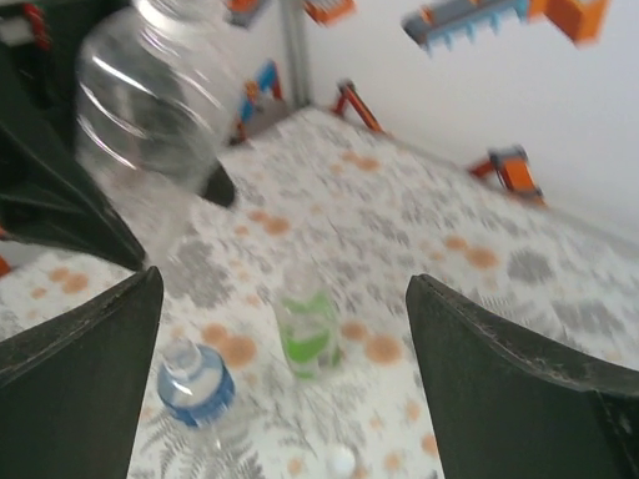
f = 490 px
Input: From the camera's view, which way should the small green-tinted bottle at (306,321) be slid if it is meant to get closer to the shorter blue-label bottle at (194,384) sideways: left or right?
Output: left
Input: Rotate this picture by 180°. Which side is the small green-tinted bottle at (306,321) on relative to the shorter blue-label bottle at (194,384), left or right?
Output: left
